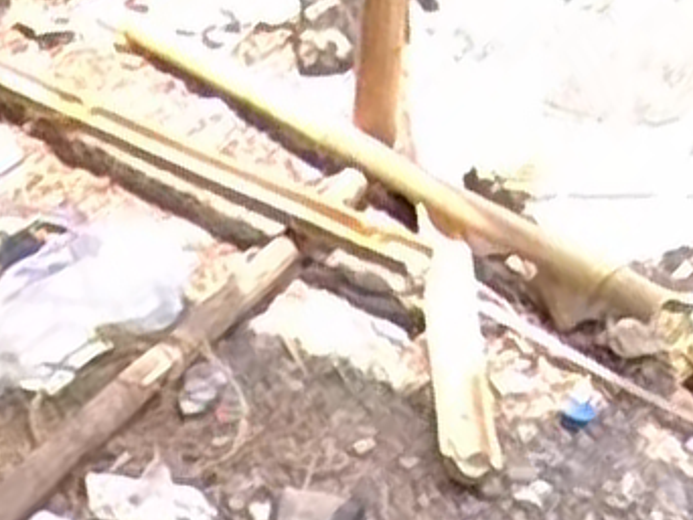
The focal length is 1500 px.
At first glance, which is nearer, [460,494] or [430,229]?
[460,494]

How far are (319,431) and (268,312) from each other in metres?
0.187

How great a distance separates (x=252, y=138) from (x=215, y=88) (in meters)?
0.091

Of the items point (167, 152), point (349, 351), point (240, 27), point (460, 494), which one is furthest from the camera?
point (240, 27)

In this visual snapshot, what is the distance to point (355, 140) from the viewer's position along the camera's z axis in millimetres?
1451

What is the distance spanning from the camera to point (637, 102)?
1.606m

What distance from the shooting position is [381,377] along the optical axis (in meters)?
1.230

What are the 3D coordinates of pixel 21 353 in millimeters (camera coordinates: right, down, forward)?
(-254, 73, 1179)

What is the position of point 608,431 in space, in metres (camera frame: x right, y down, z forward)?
(0.211, 0.138, 1.205)

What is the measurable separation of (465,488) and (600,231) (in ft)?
1.158

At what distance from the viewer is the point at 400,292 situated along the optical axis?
4.274 ft

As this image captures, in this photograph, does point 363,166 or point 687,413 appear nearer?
point 687,413

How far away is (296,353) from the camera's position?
1247mm

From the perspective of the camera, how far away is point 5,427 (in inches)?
45.53

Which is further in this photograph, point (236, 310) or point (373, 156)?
point (373, 156)

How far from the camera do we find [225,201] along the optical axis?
1390mm

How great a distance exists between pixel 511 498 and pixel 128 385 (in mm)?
304

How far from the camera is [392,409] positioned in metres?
1.207

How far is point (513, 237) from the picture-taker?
1.325 meters

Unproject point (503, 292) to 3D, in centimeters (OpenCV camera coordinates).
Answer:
(13.7, 2.8, 130.8)

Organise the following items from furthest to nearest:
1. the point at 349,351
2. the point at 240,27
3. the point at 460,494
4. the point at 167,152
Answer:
the point at 240,27 → the point at 167,152 → the point at 349,351 → the point at 460,494

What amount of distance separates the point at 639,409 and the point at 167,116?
0.598 m

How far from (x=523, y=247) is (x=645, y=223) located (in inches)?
6.01
